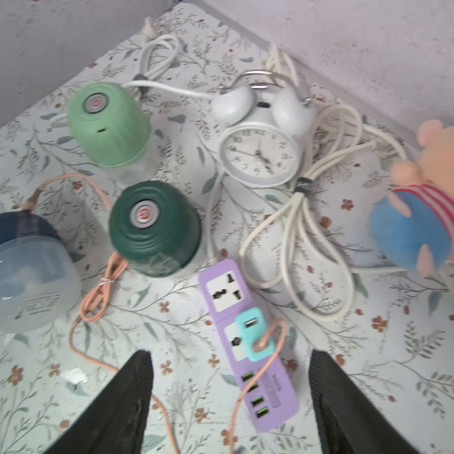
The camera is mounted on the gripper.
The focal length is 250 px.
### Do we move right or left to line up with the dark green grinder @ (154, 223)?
left

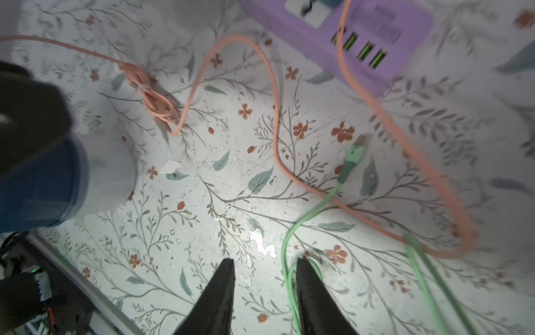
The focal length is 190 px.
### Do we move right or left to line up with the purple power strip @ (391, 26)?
right

